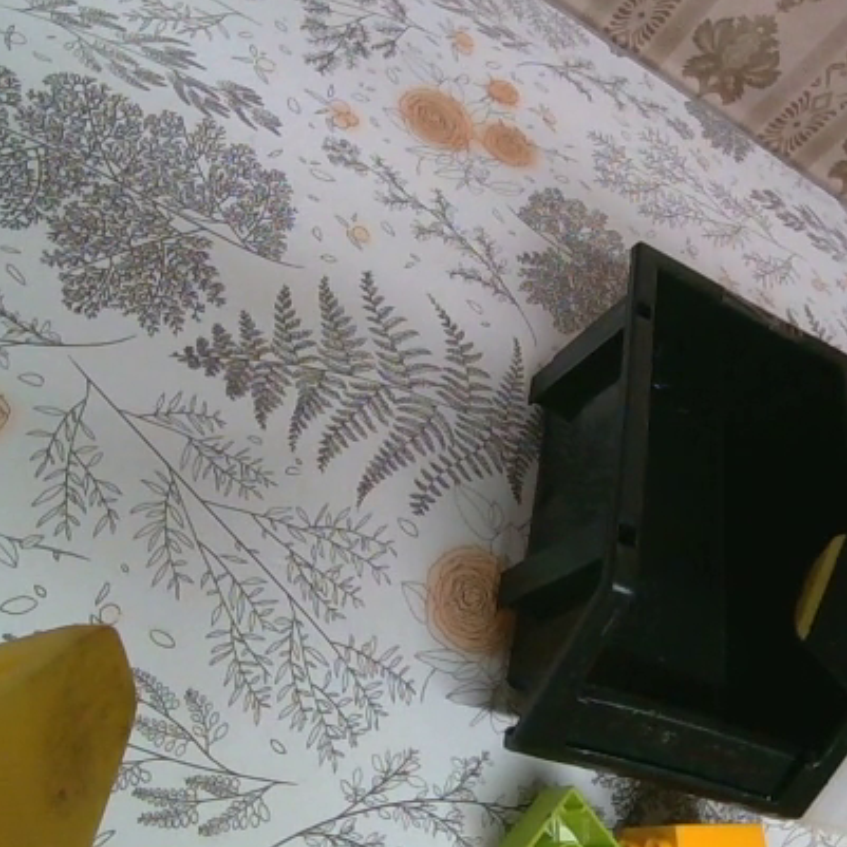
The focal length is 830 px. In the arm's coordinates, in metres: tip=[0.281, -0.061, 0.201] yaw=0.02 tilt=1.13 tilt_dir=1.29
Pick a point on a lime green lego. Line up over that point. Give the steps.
Lime green lego: at (560, 829)
Spot straight below the gripper: (185, 806)
Error right in the picture ≈ 0.112 m
Error up in the picture ≈ -0.004 m
Picture right, in the arm's axes = (cos(yaw), sin(yaw)) = (cos(0.02), sin(0.02)) = (1.000, 0.020)
Picture up, in the arm's axes = (-sin(yaw), cos(yaw)) = (-0.020, 1.000)
Move = error right × picture right + error up × picture up = 0.112 × (1.000, 0.020) + (-0.004) × (-0.020, 1.000) = (0.112, -0.002) m
New position = tip + move = (0.281, -0.061) + (0.112, -0.002) = (0.393, -0.063) m
Distance to move = √(0.112² + (-0.002)²) = 0.112 m
Lined up before moving (within 0.02 m)? 0.112 ≥ 0.02, so no
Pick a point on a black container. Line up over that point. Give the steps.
Black container: at (706, 455)
Spot straight below the gripper: (185, 806)
Error right in the picture ≈ 0.206 m
Error up in the picture ≈ 0.156 m
Picture right, in the arm's axes = (cos(yaw), sin(yaw)) = (cos(0.02), sin(0.02)) = (1.000, 0.020)
Picture up, in the arm's axes = (-sin(yaw), cos(yaw)) = (-0.020, 1.000)
Move = error right × picture right + error up × picture up = 0.206 × (1.000, 0.020) + 0.156 × (-0.020, 1.000) = (0.203, 0.160) m
New position = tip + move = (0.281, -0.061) + (0.203, 0.160) = (0.484, 0.099) m
Distance to move = √(0.203² + 0.160²) = 0.258 m
Lined up before moving (within 0.02 m)? 0.258 ≥ 0.02, so no
